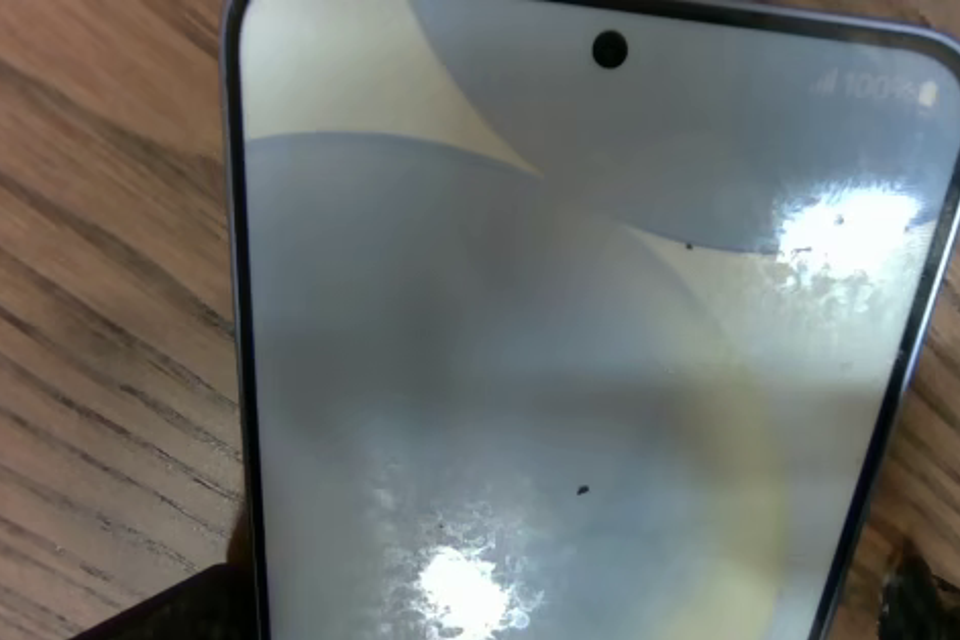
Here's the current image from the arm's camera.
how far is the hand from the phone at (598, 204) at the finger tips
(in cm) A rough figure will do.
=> roughly 6 centimeters
